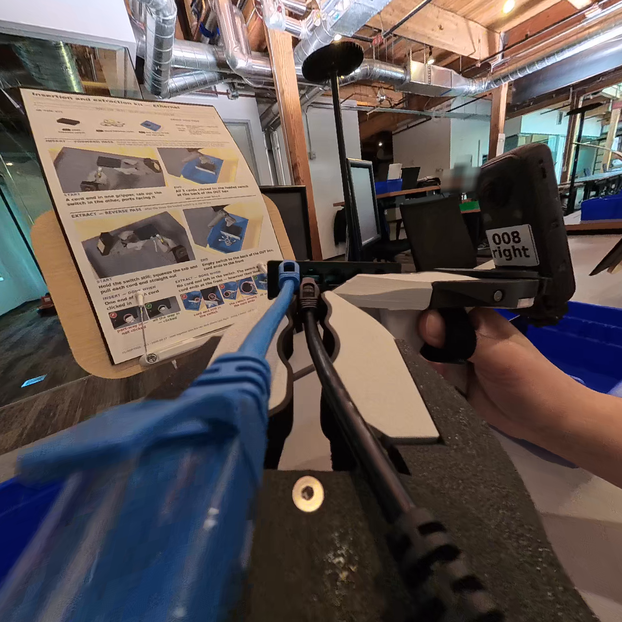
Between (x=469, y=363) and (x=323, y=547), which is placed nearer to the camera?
(x=323, y=547)

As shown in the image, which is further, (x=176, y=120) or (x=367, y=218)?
(x=367, y=218)

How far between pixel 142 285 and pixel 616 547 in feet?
1.813

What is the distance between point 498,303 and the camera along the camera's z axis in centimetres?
14.6

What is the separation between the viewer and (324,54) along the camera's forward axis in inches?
62.80

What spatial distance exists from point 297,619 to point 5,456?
637 millimetres

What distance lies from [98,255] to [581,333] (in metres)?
0.697

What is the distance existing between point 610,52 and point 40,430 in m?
8.013

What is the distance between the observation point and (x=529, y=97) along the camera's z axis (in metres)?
4.725

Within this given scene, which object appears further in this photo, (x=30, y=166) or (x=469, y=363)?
(x=30, y=166)

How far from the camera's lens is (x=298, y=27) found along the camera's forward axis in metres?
2.359

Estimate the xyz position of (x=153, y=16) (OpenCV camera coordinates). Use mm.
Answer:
(-1207, -2253, 1994)

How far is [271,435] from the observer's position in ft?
0.232

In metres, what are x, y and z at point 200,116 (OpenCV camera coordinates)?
(-0.209, -0.369, 0.494)

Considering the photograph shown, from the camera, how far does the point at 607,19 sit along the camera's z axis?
3.556 meters

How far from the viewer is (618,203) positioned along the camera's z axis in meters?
1.332

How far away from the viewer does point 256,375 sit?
0.249 ft
